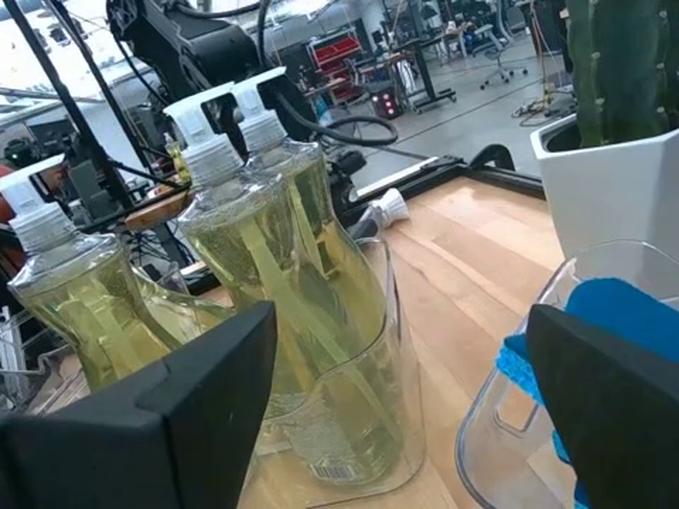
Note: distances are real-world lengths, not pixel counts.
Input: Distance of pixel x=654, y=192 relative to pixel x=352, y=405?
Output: 8 inches.
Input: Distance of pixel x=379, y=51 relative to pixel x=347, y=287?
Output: 179 inches.
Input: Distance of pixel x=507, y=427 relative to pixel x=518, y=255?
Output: 8 inches.
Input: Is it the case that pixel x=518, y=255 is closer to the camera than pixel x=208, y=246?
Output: No.
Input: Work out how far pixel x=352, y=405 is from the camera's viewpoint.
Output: 10 inches.
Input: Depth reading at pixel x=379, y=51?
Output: 172 inches.
